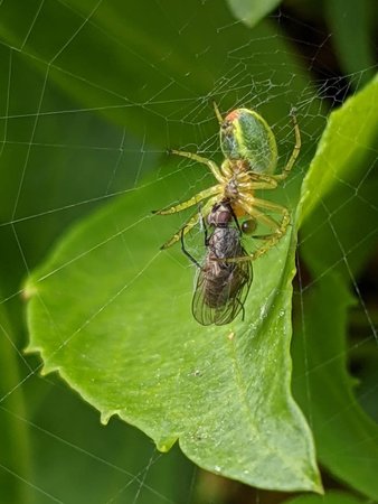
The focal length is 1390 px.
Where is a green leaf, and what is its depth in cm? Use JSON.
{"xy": [167, 350], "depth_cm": 7.0}
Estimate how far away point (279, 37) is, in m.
0.080
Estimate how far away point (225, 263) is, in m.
0.073
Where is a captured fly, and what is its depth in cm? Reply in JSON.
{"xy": [219, 271], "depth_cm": 7.3}
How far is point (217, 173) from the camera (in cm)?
8.0
